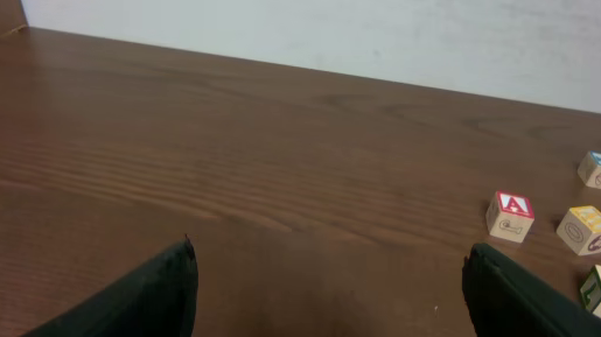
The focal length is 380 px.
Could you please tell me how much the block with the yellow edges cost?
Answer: I can't tell its price from the photo.
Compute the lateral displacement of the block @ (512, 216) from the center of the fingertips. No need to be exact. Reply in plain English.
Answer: Taken left-right from the claw, the block @ (512, 216) is located 0.16 m to the right.
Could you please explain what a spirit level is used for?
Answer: A spirit level is used to check whether a surface is perfectly horizontal or vertical.
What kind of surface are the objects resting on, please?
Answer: A dark brown wood-grain surface.
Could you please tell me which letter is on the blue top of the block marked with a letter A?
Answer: Its top is red, not blue.
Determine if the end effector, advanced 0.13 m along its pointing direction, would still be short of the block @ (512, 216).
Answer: Yes
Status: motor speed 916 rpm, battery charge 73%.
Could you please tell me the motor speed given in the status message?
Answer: The motor speed is 916 rpm.
